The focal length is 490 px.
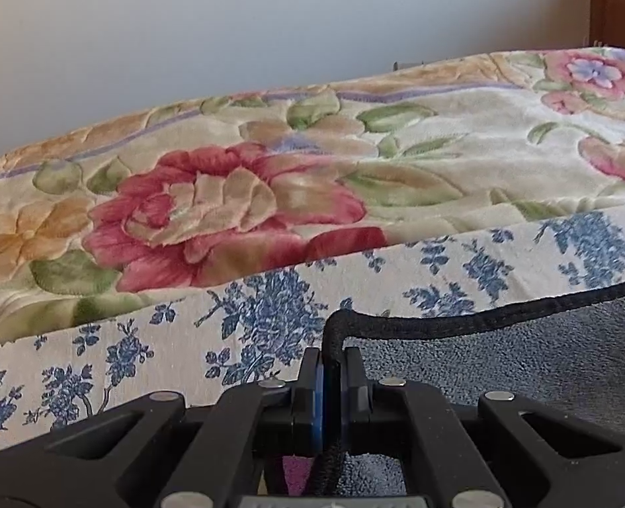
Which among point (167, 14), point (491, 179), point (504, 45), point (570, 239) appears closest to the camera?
point (570, 239)

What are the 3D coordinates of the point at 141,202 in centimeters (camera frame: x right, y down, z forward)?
(-17.4, -5.2, 47.9)

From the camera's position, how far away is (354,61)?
4.626 feet

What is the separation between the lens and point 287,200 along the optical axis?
0.451 metres

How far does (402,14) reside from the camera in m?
1.351

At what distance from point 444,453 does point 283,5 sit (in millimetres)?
1425

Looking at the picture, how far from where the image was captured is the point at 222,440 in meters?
0.078

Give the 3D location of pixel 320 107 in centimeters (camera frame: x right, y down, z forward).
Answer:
(0.9, -19.2, 62.8)

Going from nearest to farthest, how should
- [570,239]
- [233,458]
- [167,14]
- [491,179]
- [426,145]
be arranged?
[233,458]
[570,239]
[491,179]
[426,145]
[167,14]

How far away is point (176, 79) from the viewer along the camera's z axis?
1342mm

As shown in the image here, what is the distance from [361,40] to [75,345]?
1332 mm

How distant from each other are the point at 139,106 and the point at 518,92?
111.2 centimetres

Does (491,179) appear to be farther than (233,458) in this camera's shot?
Yes

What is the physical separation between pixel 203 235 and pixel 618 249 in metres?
0.336

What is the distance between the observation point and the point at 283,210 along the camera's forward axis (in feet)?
1.440

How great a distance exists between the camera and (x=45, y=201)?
0.507 metres

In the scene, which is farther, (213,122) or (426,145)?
(213,122)

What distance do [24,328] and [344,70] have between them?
1.305 meters

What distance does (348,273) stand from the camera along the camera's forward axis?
1.025ft

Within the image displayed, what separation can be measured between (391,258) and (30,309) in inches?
10.41

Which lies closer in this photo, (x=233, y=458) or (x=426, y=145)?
(x=233, y=458)

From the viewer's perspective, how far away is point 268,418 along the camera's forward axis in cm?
9.4

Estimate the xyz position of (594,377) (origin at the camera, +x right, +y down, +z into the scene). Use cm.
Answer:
(12.8, 5.7, 19.3)
